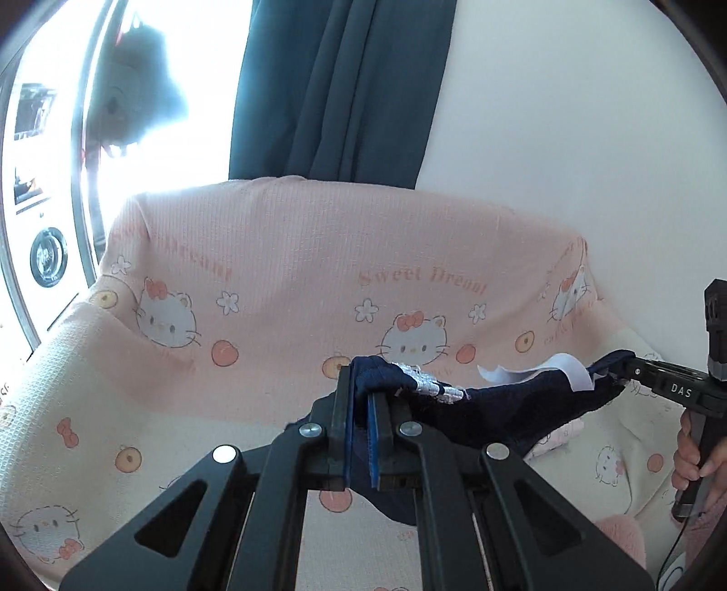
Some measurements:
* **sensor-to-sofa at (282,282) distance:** 577 mm
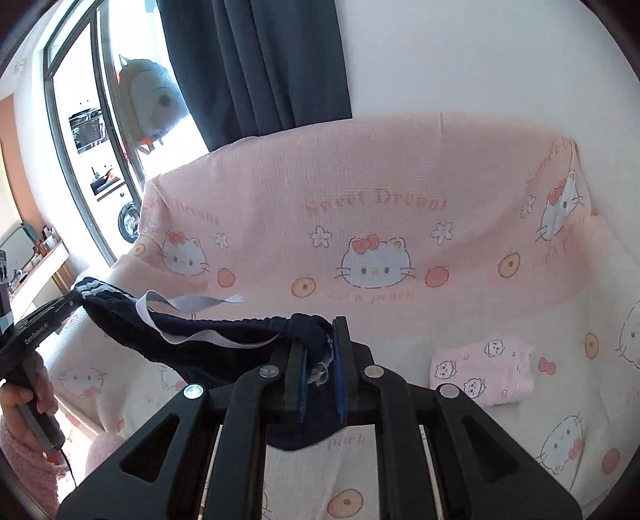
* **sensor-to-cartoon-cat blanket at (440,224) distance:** 519 mm
